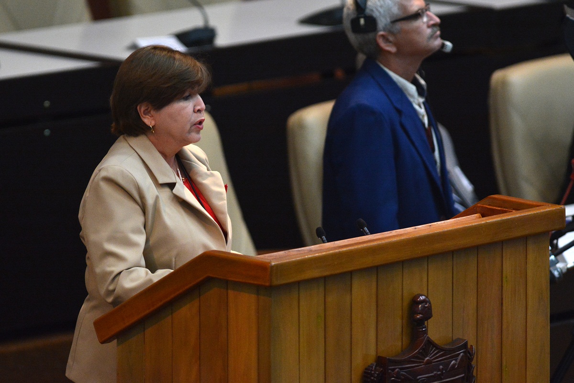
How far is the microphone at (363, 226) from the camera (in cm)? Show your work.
Edge pixels: (359, 218), (366, 235)
Actual span across the view ~ 4.9 cm
Span in the image = sqrt((366 - 359)**2 + (235 - 218)**2) = 18 px
Focal length ~ 4380 px
Depth = focal length * actual span / span in the image = 4380 * 4.9 / 18 = 1192.3 cm
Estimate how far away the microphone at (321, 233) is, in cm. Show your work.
Edge pixels: (317, 226), (324, 243)
Actual span across the view ~ 4.7 cm
Span in the image = sqrt((324 - 317)**2 + (243 - 226)**2) = 18 px
Depth = focal length * actual span / span in the image = 4380 * 4.7 / 18 = 1143.7 cm
